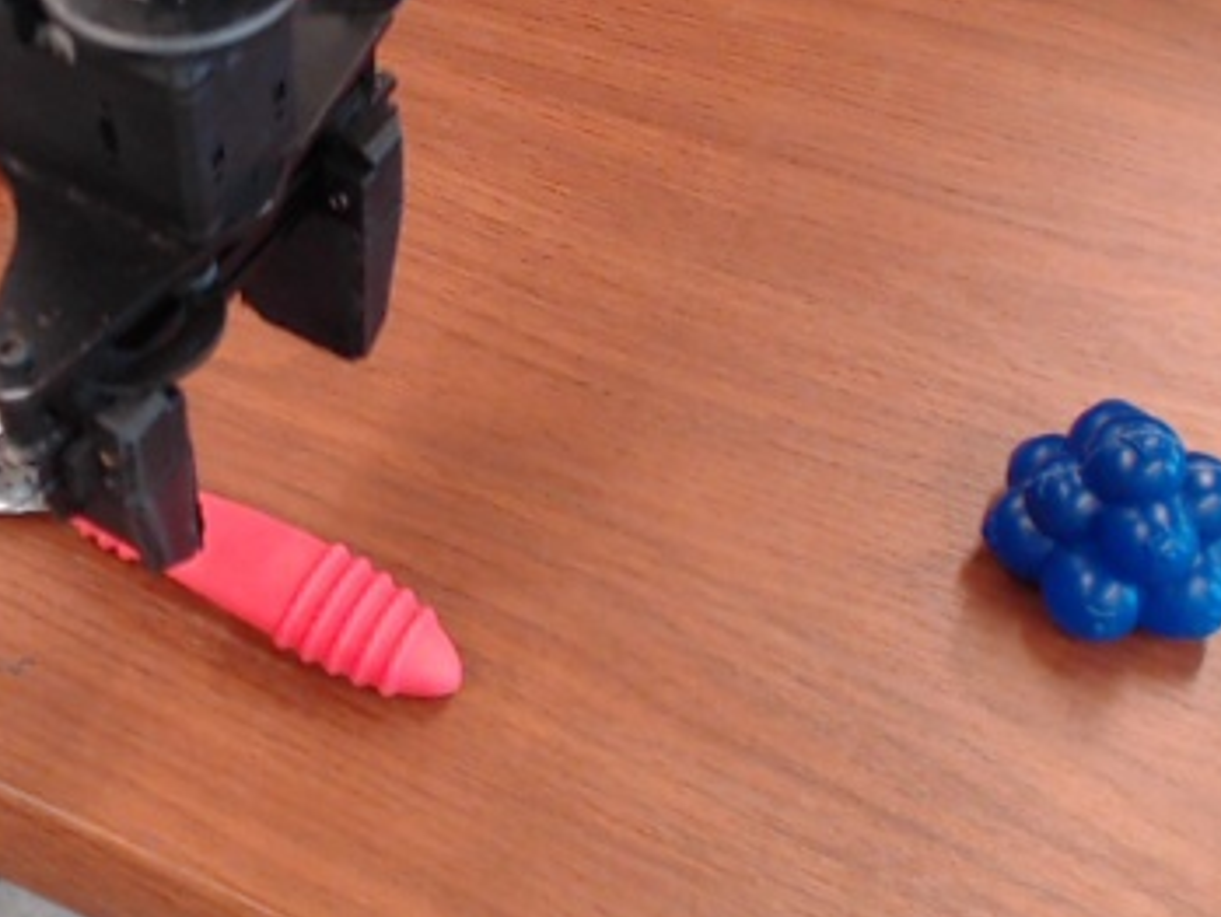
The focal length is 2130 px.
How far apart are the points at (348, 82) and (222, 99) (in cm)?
4.6
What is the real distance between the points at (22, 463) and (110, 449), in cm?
1.3
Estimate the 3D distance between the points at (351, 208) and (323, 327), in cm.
3.6
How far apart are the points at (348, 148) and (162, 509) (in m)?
0.068
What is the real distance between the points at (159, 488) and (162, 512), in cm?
0.8
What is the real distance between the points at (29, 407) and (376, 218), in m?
0.079
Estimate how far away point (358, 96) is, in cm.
36.0
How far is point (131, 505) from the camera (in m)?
0.327
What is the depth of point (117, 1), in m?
0.289
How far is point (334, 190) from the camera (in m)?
0.357
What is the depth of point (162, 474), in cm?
33.1
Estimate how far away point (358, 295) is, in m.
0.377
